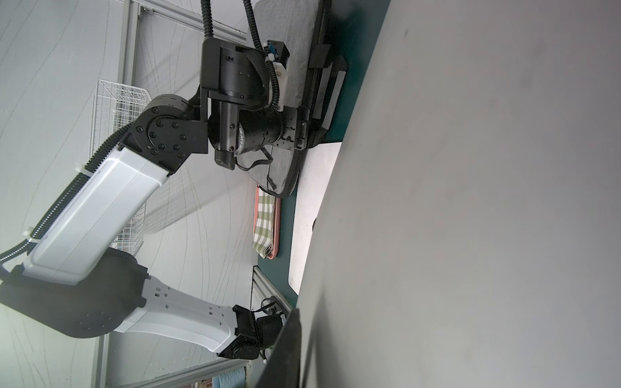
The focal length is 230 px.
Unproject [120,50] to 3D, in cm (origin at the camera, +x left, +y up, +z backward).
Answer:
(49.2, 34.7, -60.5)

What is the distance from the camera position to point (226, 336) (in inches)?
18.26

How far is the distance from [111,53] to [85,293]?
0.58 meters

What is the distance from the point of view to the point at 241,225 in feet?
2.64

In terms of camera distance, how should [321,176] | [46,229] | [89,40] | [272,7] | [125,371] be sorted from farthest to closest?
[125,371], [89,40], [272,7], [321,176], [46,229]

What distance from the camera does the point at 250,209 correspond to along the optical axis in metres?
0.81

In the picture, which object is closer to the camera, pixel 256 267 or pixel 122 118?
pixel 122 118

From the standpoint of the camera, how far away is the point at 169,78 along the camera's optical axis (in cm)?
66.8

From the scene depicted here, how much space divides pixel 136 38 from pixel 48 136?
313 mm

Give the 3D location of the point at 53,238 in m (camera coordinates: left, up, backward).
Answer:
(0.286, -0.046, -0.267)

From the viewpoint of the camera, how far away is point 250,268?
83.5cm

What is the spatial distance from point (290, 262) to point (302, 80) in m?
0.36

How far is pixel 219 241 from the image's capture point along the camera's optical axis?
778mm

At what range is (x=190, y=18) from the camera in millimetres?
662

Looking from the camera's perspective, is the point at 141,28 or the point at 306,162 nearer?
the point at 306,162

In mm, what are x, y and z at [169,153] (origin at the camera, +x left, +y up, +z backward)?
(161, 44, -269)

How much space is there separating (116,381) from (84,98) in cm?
71.2

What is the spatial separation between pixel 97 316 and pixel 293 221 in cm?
34.8

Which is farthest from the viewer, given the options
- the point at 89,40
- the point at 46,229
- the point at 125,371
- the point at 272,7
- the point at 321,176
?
the point at 125,371

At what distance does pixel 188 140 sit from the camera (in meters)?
0.27

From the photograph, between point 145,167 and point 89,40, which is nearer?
point 145,167

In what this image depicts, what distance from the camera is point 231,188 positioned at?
0.78 meters

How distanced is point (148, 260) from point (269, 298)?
378 millimetres
